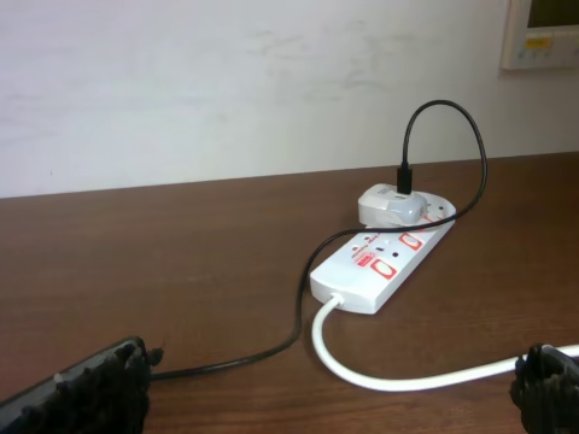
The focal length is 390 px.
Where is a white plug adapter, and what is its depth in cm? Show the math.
Position in the image: (389, 209)
Opposite edges: (358, 205), (426, 205)
Span in pixels = 426 − 358 = 68 px
Real span ≈ 6.9 cm
Depth = focal length × real span ÷ span in pixels = 390 × 6.9 ÷ 68 = 39.6 cm
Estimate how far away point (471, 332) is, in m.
0.32
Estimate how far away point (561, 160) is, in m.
0.62
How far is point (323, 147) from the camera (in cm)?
60.5
